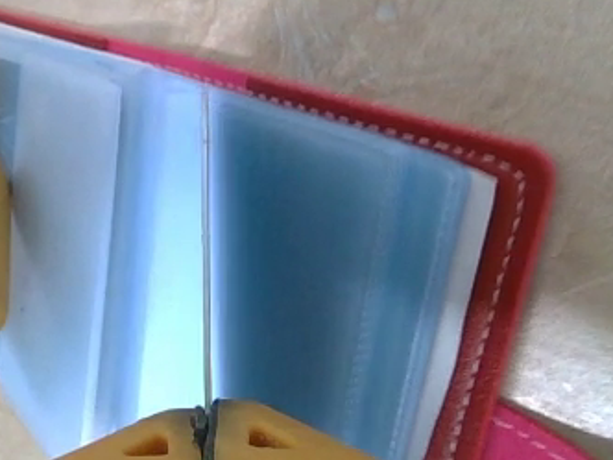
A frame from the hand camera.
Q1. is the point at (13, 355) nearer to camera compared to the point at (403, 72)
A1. no

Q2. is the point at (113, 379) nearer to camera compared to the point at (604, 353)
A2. no

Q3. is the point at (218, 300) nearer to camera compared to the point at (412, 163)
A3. no

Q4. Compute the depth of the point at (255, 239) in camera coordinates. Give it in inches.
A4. 5.6 inches

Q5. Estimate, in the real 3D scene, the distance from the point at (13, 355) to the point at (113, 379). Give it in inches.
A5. 1.7 inches

